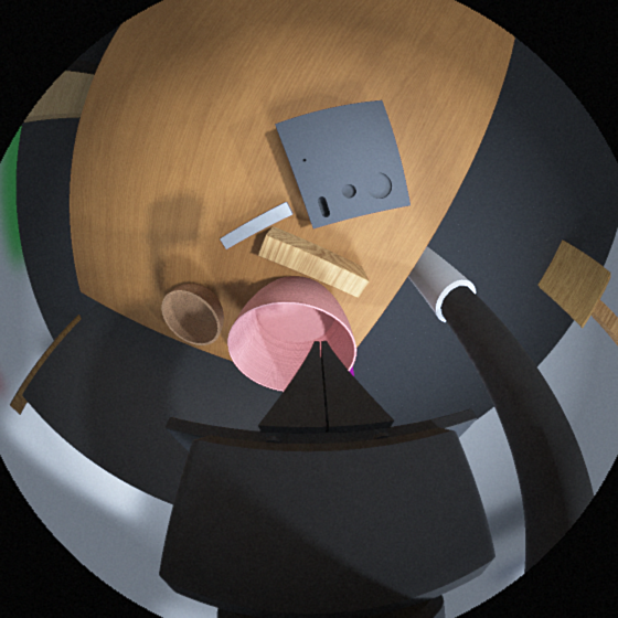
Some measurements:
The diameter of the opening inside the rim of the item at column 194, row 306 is 0.105 m.
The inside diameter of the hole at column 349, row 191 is 0.017 m.
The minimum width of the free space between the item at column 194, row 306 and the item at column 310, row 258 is 0.114 m.
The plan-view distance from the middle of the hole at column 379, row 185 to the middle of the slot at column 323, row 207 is 0.068 m.
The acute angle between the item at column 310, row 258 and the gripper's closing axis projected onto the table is 26 deg.
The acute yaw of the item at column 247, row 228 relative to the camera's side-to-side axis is 25 deg.
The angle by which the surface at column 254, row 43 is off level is 0 deg.
